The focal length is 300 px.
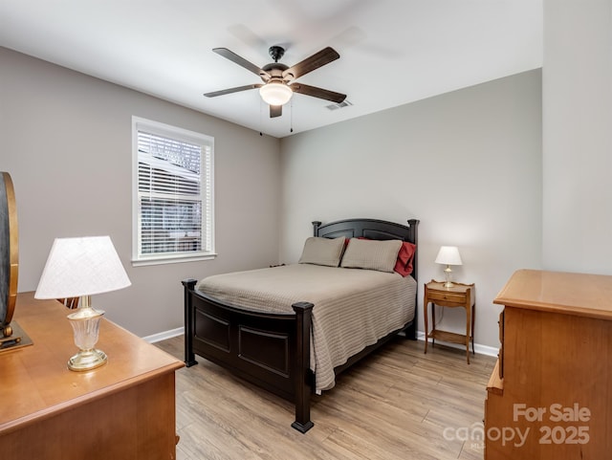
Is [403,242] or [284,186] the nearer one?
[403,242]

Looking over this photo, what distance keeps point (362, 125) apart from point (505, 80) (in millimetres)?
1605

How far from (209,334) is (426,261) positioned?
2.46 meters

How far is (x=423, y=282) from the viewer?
3541 mm

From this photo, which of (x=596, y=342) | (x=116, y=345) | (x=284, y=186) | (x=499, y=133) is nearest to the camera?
(x=596, y=342)

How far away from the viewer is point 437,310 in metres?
3.43

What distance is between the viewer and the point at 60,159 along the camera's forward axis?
279cm

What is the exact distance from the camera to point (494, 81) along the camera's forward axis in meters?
3.07

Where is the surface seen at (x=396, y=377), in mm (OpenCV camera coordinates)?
(787, 1282, 2648)

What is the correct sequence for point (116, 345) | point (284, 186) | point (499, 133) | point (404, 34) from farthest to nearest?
1. point (284, 186)
2. point (499, 133)
3. point (404, 34)
4. point (116, 345)

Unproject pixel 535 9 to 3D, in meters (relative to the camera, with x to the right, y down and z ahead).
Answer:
(1.54, -1.48, 2.04)

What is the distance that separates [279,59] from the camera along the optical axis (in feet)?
8.68

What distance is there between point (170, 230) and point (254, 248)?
1307mm

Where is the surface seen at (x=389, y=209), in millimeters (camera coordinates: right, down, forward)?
(1057, -254, 3842)

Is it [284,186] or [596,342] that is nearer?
[596,342]

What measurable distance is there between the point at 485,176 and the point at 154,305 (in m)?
3.85

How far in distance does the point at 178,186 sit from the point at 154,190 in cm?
30

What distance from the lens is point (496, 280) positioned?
308 cm

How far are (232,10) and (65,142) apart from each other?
2.00 m

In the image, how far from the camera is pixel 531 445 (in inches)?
37.0

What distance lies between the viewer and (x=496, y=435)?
976 mm

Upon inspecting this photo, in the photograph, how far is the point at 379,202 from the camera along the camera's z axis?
393cm

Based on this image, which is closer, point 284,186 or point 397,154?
point 397,154
